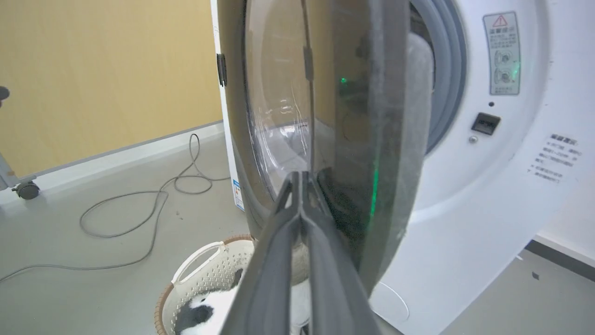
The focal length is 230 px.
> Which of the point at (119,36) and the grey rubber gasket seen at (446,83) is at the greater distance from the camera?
the point at (119,36)
